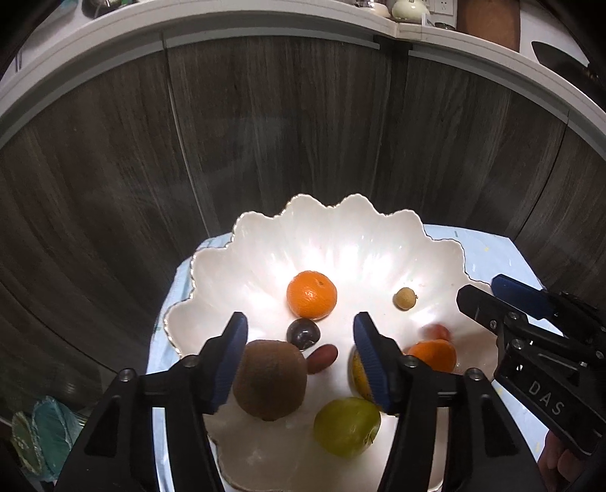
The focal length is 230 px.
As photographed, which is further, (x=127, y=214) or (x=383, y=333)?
(x=127, y=214)

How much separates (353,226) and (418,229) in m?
0.073

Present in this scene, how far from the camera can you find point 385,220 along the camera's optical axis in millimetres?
242

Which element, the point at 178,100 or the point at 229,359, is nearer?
the point at 229,359

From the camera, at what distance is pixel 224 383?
71 mm

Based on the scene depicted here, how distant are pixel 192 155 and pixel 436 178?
0.472 metres

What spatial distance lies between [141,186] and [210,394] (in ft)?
0.977

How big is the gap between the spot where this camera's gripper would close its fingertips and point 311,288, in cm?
6.8

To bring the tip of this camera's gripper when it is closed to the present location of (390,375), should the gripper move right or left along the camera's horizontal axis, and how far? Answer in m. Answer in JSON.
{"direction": "right", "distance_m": 0.031}

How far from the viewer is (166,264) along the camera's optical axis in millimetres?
352

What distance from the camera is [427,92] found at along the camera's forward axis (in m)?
0.326

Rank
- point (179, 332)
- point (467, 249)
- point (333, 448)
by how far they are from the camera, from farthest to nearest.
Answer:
point (467, 249) → point (179, 332) → point (333, 448)

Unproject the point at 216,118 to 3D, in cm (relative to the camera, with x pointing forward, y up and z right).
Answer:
(25.9, 18.7, -11.3)

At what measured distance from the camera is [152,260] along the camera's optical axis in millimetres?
329

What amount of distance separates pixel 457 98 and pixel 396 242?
0.342m

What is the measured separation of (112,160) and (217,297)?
0.731 ft

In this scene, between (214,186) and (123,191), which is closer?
(123,191)

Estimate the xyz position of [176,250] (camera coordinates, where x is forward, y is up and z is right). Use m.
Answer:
(0.349, 0.011, -0.205)

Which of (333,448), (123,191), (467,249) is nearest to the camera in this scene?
(333,448)

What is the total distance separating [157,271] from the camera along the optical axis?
0.347 m

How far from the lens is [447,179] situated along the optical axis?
40.2cm

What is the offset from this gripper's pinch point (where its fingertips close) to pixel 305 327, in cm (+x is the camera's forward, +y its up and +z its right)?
(5.9, -2.4, 0.5)

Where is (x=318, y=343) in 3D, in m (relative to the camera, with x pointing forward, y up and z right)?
(0.209, -0.081, 0.018)

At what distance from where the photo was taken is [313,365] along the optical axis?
7.05 inches

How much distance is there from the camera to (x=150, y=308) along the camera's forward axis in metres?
0.378

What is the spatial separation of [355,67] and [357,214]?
1.037 feet

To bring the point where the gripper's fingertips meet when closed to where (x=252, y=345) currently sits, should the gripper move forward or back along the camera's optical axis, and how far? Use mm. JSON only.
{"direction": "forward", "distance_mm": 25}
